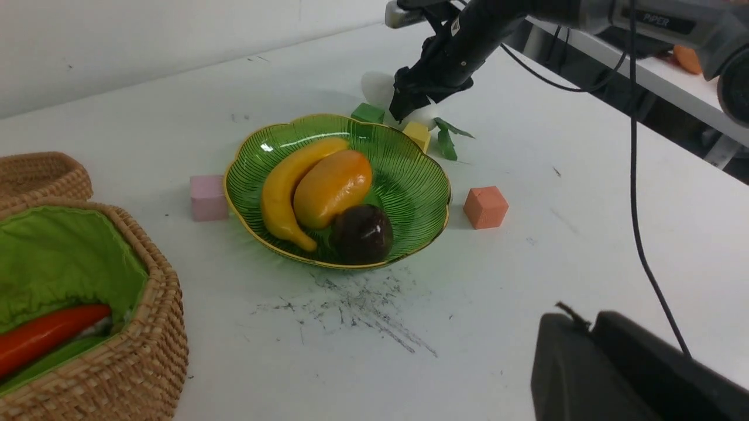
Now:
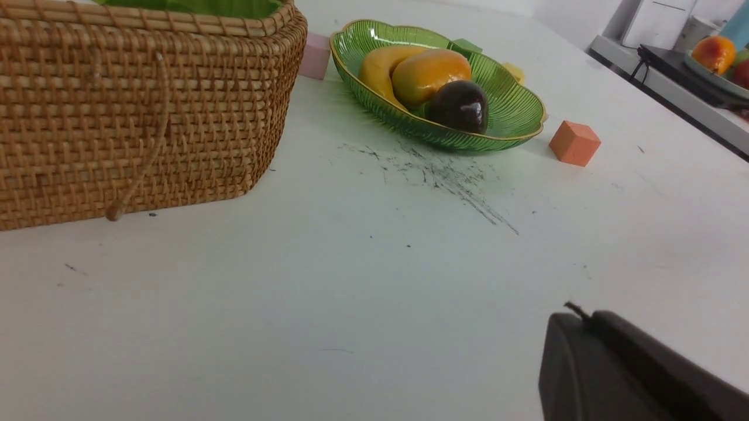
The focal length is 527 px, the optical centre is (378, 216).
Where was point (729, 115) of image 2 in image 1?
[656, 64]
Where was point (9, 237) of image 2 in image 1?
out of view
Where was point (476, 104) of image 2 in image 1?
[375, 228]
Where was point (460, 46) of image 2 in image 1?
[360, 121]
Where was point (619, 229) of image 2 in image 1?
[534, 305]
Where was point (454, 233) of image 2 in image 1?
[376, 379]
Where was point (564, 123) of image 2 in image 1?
[471, 191]
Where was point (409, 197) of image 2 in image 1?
[329, 347]
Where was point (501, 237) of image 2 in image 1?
[421, 366]
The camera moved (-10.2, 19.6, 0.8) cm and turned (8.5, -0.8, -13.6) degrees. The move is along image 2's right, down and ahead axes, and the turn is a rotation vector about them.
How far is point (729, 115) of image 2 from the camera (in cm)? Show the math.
Same point in image 1: (656, 64)
Lens distortion: small
With the camera's turn undone = (656, 64) rotated by (-8.5, 0.8, 13.6) degrees = (678, 213)
Disparity in y = 213 - 115 = 98 px
Pixels from centre = 213 - 216 = -3 px
Depth = (focal length · move down - pixels from centre · move ahead) / disparity = (527 · 19.6 - (-3) · 0.8) / 98 = (10329.2 - (-2.4)) / 98 = 10331.6 / 98 = 105.4 cm
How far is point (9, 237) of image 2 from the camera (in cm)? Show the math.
Same point in image 1: out of view, so can't triangulate
Depth by eye ≈ 28.3 cm
